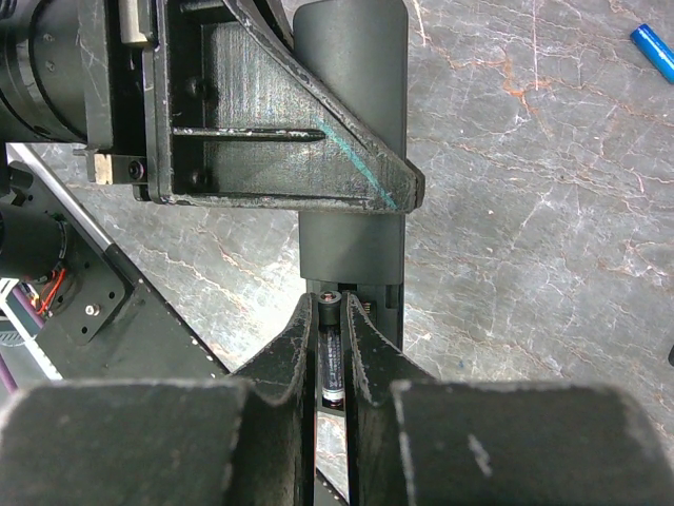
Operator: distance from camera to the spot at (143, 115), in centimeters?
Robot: The spot at (143, 115) sits about 13.9 centimeters away.
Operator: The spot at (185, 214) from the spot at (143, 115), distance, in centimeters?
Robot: Just about 22.2 centimeters.
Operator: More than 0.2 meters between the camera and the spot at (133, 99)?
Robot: no
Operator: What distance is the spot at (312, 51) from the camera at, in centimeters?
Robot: 13.6 centimeters from the camera.
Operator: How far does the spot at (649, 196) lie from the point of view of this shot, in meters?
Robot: Close to 0.260 meters.
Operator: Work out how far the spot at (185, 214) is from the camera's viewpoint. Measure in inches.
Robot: I'd estimate 13.9 inches.
